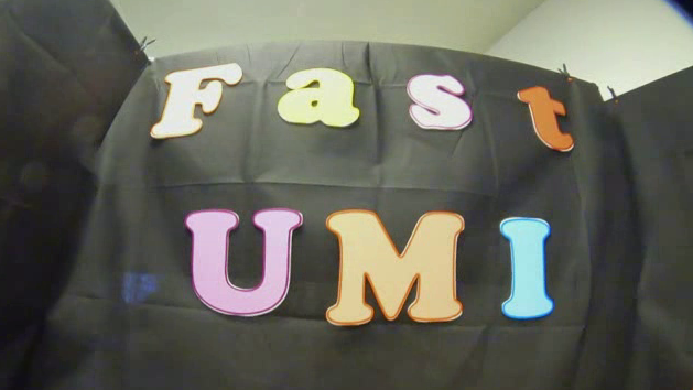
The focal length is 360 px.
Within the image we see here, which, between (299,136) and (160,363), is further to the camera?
(299,136)

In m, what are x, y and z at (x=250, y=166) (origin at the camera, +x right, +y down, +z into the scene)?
(-0.246, -0.089, 0.894)

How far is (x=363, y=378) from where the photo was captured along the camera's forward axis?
0.693 meters

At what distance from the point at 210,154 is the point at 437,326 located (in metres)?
0.772

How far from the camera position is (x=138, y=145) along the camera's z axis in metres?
0.920

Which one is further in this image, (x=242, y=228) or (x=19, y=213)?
(x=242, y=228)

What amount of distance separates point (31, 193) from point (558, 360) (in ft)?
4.562

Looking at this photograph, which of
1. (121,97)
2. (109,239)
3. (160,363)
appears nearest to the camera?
(160,363)

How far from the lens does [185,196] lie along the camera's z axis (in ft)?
2.817

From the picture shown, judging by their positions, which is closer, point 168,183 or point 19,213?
point 19,213

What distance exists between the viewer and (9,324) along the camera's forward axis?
0.431 meters

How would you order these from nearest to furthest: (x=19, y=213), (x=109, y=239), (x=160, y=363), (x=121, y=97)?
(x=19, y=213) < (x=160, y=363) < (x=109, y=239) < (x=121, y=97)

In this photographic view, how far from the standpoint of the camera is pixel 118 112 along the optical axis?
36.20 inches

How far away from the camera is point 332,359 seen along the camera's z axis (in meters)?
0.707

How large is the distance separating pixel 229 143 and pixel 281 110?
0.598 ft

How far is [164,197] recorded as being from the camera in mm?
857

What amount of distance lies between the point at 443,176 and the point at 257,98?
1.889 ft

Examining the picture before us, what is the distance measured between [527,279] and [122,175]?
1.159m

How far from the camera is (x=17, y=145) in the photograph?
0.481m

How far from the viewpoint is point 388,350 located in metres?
0.720

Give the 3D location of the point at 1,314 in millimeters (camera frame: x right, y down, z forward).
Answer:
(-699, 229, 410)

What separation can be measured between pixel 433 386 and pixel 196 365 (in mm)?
581

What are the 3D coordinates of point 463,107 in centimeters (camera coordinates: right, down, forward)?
(34.9, -30.6, 97.0)
